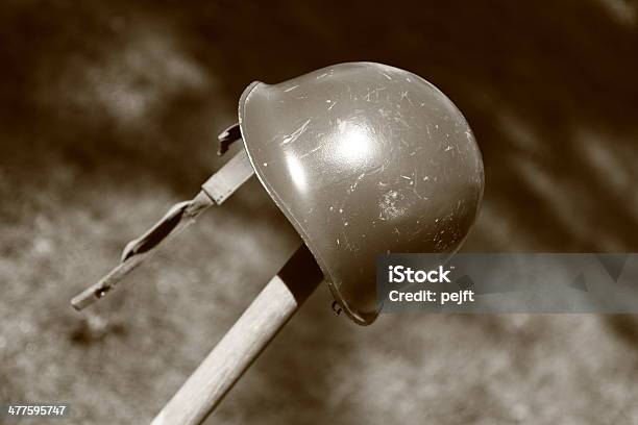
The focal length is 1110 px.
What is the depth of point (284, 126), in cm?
106.5
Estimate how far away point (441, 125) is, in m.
1.072
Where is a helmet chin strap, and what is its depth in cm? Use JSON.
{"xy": [175, 220], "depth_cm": 110.6}
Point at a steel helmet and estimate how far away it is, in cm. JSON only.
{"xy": [364, 169], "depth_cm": 103.8}
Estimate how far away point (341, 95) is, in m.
1.065
